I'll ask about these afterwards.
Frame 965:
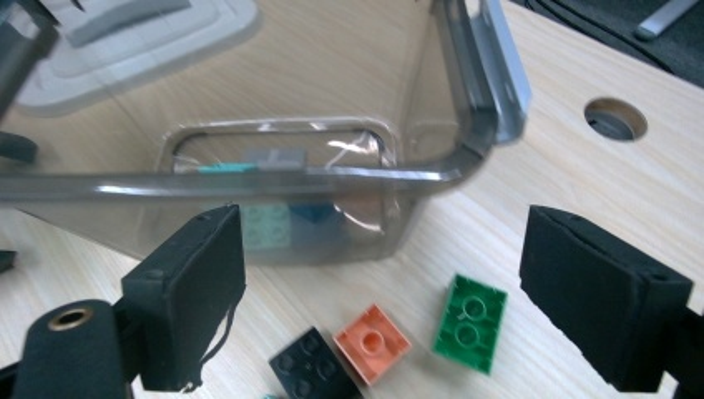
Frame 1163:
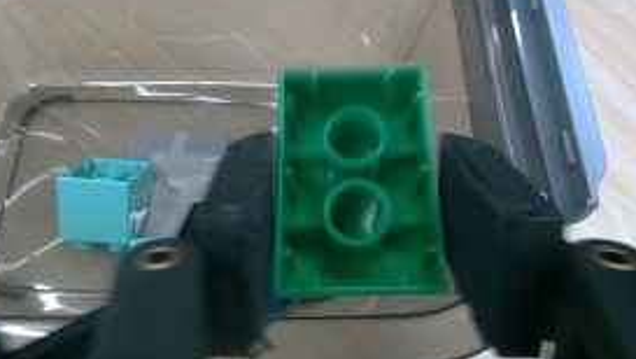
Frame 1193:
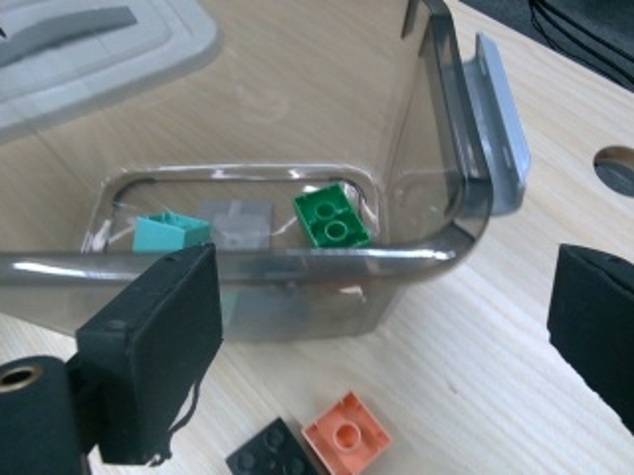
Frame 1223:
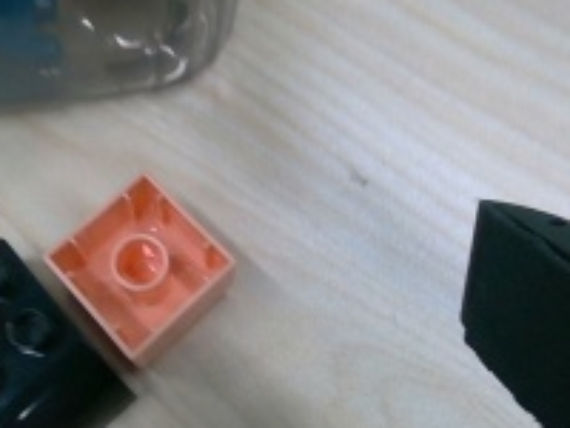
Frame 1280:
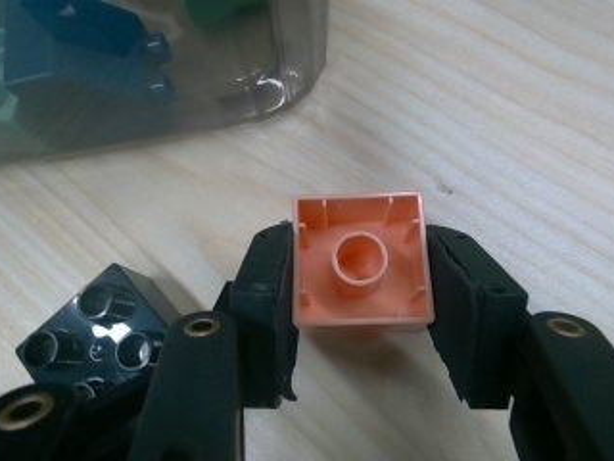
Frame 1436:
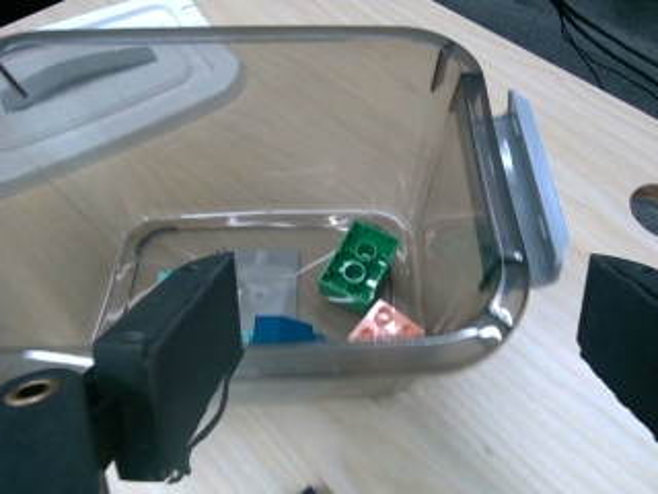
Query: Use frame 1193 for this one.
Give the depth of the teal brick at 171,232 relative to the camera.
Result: 10.0 inches
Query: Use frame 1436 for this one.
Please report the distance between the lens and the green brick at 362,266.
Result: 10.6 inches
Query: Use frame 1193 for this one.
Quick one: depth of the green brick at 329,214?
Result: 11.0 inches
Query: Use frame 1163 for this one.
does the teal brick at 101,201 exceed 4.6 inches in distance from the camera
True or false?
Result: true
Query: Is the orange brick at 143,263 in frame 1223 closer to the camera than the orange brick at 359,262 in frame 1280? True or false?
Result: false
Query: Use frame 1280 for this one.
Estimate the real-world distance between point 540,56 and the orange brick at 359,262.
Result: 4.0 inches
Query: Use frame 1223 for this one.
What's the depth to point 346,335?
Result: 6.4 inches
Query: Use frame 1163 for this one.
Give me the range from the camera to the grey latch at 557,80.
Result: 5.6 inches
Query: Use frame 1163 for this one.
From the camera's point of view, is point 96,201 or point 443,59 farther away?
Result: point 96,201
